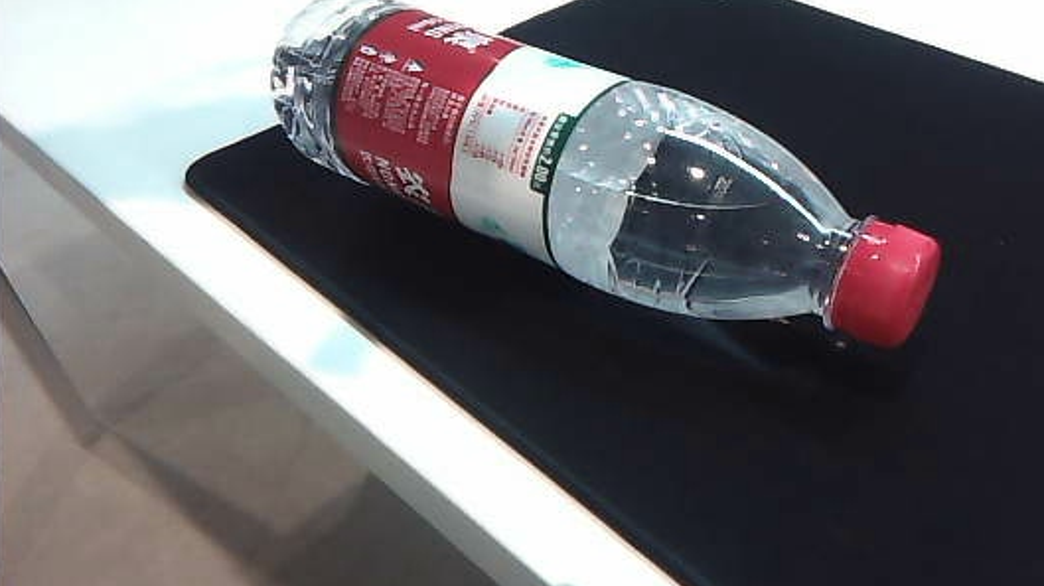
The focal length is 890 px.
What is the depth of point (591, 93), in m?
0.262
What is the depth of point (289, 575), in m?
1.035
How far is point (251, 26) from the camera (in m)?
0.448
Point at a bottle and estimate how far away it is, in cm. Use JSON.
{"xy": [628, 184], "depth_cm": 24.9}
